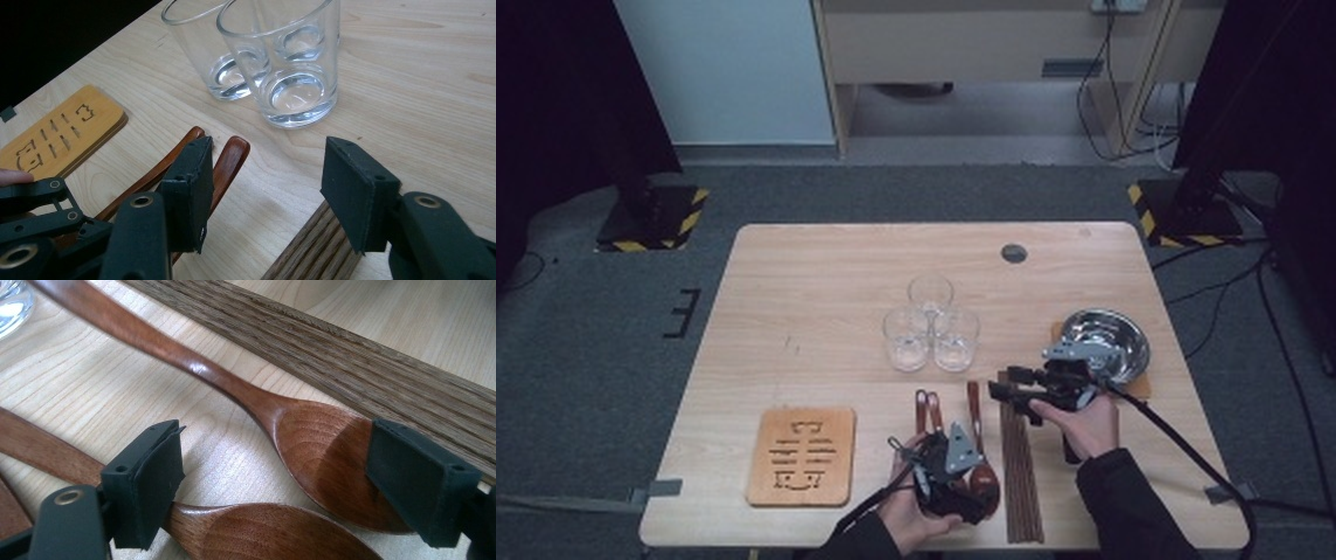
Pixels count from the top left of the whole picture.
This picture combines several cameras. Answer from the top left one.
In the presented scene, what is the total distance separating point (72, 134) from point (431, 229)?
0.329 meters

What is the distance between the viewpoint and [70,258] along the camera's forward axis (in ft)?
0.197

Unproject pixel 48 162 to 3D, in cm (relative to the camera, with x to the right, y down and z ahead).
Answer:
(-20.8, 2.4, 26.5)

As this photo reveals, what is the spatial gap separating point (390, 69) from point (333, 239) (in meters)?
0.145

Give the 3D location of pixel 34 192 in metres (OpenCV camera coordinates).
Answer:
(-0.118, 0.029, 0.140)

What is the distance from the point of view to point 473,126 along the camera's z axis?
0.151 metres

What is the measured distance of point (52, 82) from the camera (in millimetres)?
433

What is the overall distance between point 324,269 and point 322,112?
4.22 inches

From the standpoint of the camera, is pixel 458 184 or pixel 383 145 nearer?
pixel 458 184

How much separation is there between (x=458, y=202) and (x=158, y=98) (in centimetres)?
27.2

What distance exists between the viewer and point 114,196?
214 millimetres

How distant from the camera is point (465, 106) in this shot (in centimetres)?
16.0

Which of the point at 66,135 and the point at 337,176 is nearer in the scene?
the point at 337,176

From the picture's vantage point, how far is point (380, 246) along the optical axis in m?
0.076

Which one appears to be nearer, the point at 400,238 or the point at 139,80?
the point at 400,238

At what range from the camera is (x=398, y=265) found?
6.9cm

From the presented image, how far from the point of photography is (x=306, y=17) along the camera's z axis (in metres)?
0.129
